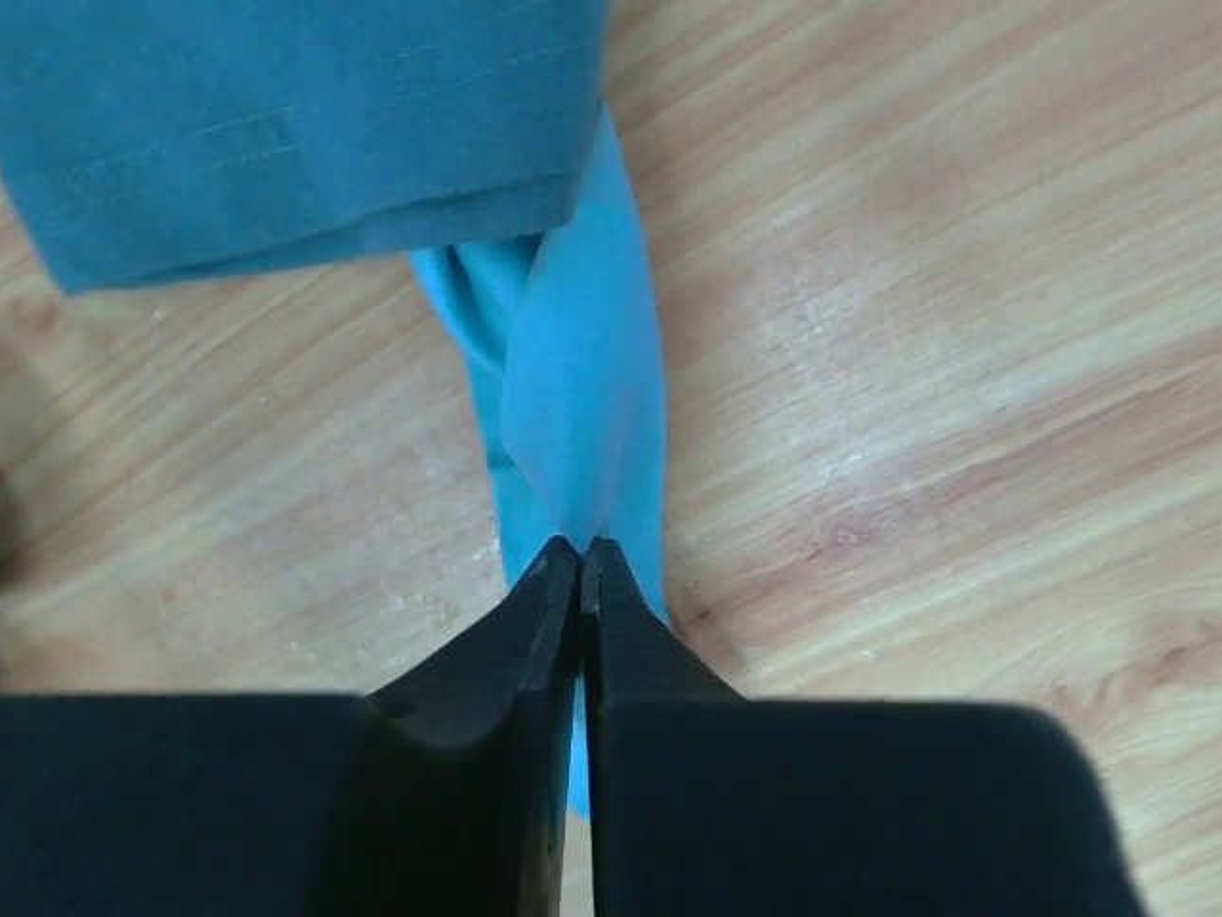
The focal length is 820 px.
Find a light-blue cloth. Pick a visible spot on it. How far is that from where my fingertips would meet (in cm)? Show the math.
Where the fingertips would meet: pixel (584, 561), depth ≈ 14.9 cm
Light-blue cloth: pixel (543, 297), depth ≈ 13.4 cm
Forward = object depth - fingertip depth = 13.4 - 14.9 = -1.5 cm
Right of the fingertips ≈ -0.6 cm
Down from the fingertips ≈ -4.5 cm
Total distance = sqrt(forward^2 + right^2 + down^2) = sqrt((-1.5)^2 + (-0.6)^2 + (-4.5)^2) = 4.8 cm
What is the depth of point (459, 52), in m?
0.118
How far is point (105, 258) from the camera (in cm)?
14.5
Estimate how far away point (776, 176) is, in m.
0.139
